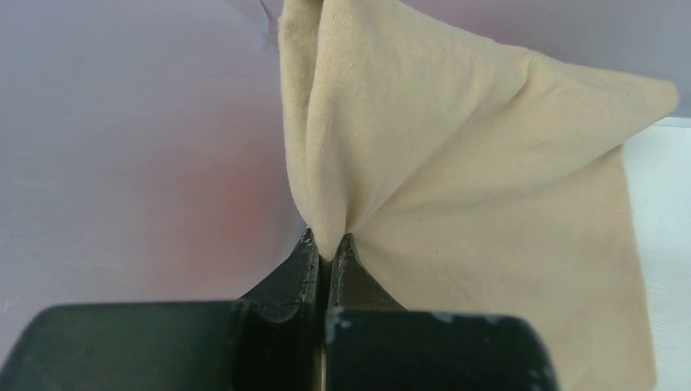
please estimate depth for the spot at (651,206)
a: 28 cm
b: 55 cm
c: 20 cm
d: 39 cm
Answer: a
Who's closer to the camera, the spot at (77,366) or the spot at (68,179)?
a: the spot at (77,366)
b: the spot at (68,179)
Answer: a
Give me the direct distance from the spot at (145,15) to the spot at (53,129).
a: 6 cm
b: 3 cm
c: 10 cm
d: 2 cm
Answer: c
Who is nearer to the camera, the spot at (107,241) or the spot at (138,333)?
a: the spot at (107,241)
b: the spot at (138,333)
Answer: b
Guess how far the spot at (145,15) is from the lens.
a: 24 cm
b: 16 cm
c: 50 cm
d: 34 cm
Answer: a
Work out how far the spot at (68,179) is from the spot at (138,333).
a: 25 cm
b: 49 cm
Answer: a
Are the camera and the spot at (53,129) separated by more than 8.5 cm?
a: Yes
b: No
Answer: a
